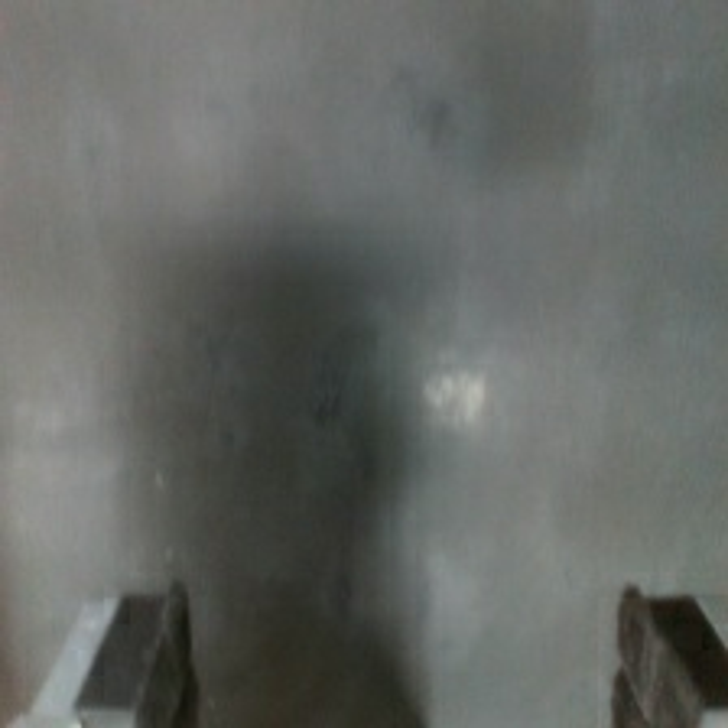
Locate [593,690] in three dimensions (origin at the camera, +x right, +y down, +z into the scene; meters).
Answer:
(0.069, 0.058, 0.159)

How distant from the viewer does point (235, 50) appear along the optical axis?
3.81 inches

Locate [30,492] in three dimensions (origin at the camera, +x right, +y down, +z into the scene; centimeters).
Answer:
(-7.8, 1.7, 11.8)

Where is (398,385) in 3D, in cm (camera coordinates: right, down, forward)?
(0.7, 0.4, 12.1)

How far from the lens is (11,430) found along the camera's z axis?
0.113m

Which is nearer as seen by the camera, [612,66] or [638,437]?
[612,66]

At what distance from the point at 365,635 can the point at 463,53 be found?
89 mm

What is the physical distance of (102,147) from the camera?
0.099 meters

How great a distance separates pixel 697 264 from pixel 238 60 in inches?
4.19

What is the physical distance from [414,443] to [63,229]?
0.080 meters

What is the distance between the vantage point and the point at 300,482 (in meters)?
0.126

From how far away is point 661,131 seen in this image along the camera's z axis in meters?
0.111

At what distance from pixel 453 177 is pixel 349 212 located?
0.074ft

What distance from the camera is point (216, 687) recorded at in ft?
0.462

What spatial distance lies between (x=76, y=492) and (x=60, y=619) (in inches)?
0.92

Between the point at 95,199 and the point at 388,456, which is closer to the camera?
the point at 95,199

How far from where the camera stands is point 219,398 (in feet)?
0.383

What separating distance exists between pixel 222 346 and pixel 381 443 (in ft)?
0.130

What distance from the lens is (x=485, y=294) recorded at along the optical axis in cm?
11.7

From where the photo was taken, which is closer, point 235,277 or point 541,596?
point 235,277

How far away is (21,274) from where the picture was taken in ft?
0.341
